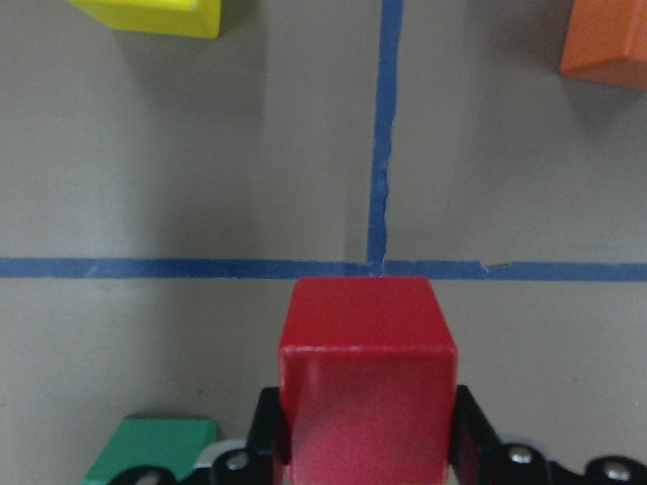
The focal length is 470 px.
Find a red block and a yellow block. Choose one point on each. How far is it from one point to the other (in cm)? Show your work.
Red block: at (367, 349), depth ≈ 13.0 cm
Yellow block: at (176, 17), depth ≈ 17.6 cm
Difference across the image ≈ 13.3 cm
Depth difference = 17.6 − 13.0 = 4.6 cm
Distance = √(difference across the image² + depth difference²) = √(13.3² + 4.6²) = 14.1 cm
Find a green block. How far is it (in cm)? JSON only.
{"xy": [167, 444], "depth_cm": 22.4}
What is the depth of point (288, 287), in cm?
23.6
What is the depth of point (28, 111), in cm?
21.3
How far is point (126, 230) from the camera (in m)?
0.226
